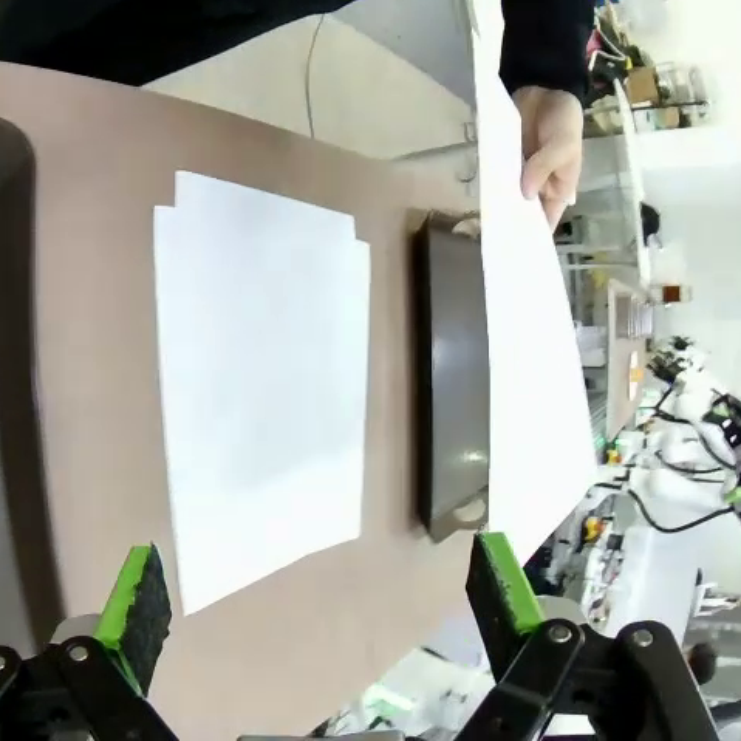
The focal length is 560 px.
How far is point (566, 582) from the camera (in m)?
2.176
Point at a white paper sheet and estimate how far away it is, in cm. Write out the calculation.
Location: (262, 276)
Edges: (262, 192), (262, 577)
Size in pixels = 577 - 192 = 385 px
Real size: about 31.9 cm
Depth = focal length * real size / size in pixels = 560 * 31.9 / 385 = 46.4 cm
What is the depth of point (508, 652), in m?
0.099
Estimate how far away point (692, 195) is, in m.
3.291
